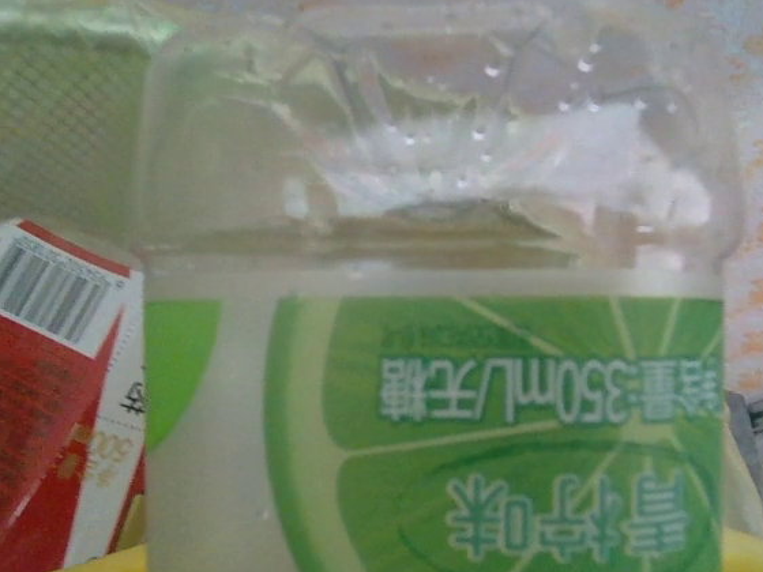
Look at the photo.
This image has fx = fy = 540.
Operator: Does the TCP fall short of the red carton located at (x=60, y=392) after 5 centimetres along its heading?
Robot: no
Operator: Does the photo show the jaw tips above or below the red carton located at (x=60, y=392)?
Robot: below
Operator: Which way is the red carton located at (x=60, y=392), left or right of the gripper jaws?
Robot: left
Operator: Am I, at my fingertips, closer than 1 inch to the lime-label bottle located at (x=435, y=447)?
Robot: no
